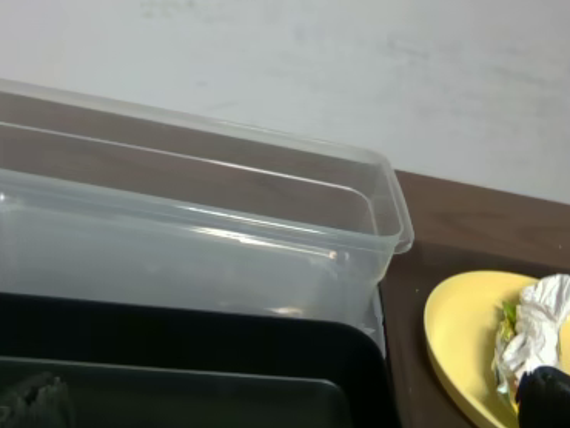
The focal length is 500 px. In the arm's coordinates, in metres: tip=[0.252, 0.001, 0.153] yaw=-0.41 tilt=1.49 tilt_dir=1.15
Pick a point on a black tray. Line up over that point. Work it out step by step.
Black tray: at (234, 404)
Going straight down, the gripper lands: below the image
Error right in the image ~ 0.001 m
Error up in the image ~ 0.126 m
Image right, in the arm's axes = (cos(yaw), sin(yaw)) = (cos(-0.41), sin(-0.41)) = (0.917, -0.399)
Image up, in the arm's axes = (-sin(yaw), cos(yaw)) = (0.399, 0.917)
Move = error right * image right + error up * image up = 0.001 * (0.917, -0.399) + 0.126 * (0.399, 0.917) = (0.051, 0.115) m
Goal = tip + move = (0.252, 0.001) + (0.051, 0.115) = (0.303, 0.116) m
Distance to move = sqrt(0.051**2 + 0.115**2) = 0.126 m
Already lined up (within 0.02 m)? 0.126 >= 0.02, so no
